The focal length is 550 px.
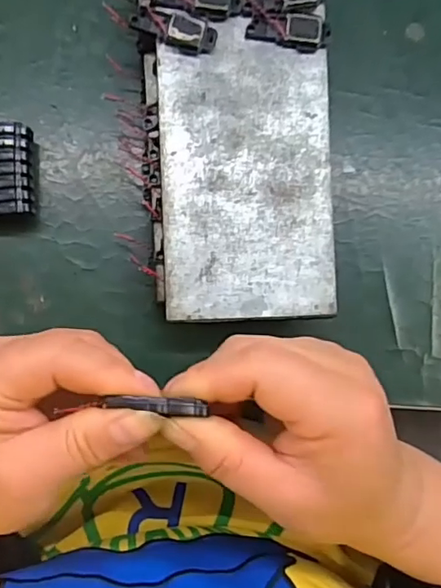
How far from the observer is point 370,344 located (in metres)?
0.29

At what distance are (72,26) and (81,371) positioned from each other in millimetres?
194

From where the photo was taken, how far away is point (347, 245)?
0.972ft

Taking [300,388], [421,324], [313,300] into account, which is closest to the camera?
[300,388]

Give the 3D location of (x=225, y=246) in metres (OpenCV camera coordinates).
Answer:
(0.001, -0.020, 0.258)

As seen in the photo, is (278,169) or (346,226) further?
(346,226)

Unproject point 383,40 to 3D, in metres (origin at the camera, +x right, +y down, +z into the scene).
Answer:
(0.082, -0.129, 0.310)

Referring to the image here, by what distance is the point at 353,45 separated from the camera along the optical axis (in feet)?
1.01

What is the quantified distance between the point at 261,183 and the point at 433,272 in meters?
0.11

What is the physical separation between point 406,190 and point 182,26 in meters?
0.14

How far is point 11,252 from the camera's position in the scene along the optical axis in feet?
0.88

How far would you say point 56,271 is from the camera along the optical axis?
0.887 ft

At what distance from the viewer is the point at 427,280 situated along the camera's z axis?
297mm

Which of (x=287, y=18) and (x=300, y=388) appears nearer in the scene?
(x=300, y=388)

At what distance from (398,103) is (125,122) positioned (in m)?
0.14

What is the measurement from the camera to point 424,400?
0.964 ft

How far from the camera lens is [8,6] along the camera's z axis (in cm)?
28.6

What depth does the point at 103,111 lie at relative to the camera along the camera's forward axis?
0.28 m

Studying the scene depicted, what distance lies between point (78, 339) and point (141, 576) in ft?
0.38

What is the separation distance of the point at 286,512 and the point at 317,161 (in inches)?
6.25

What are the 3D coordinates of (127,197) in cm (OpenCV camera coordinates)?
(-4.9, -4.8, 28.2)

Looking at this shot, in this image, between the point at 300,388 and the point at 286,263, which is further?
the point at 286,263

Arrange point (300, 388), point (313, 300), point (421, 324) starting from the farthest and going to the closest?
1. point (421, 324)
2. point (313, 300)
3. point (300, 388)
